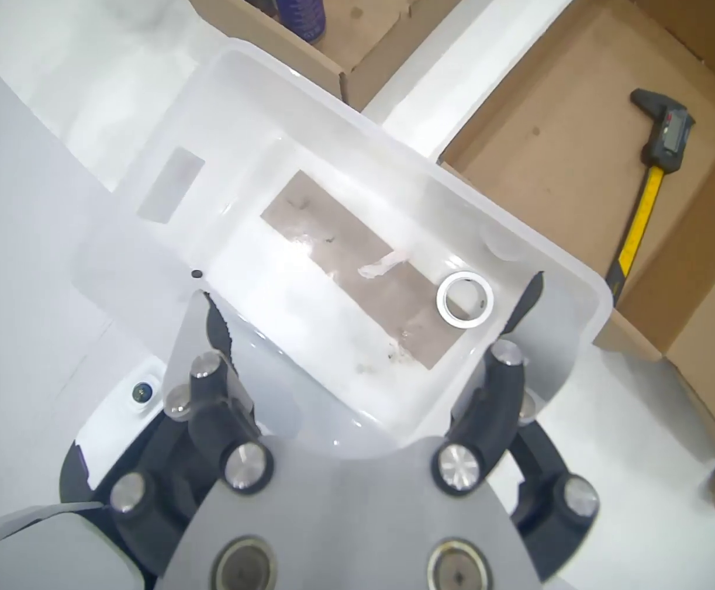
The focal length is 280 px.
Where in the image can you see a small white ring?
(465, 299)

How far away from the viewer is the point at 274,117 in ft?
0.831

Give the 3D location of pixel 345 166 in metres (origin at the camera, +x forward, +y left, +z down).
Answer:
(0.255, 0.011, -0.120)

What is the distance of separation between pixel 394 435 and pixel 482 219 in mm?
203

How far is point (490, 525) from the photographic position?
0.051 meters

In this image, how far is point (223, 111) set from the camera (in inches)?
7.66

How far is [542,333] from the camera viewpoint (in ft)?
0.277

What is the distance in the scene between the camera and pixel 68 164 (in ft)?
3.369

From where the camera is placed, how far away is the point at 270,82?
0.598 ft

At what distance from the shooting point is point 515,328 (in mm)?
86

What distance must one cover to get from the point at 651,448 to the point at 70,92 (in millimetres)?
711

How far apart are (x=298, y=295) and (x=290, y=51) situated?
20.2 centimetres

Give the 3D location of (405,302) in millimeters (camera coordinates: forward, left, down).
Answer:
(257, -45, 7)

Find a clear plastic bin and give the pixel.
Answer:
(593, 290)

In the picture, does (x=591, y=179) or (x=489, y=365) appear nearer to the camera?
(x=489, y=365)

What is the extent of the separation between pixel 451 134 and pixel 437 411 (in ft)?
0.836

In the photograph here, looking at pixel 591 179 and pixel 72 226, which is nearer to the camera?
pixel 591 179

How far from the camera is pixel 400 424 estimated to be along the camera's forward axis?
0.861 feet

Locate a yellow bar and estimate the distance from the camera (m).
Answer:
(657,155), 0.223 m

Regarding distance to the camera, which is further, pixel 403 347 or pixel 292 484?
pixel 403 347
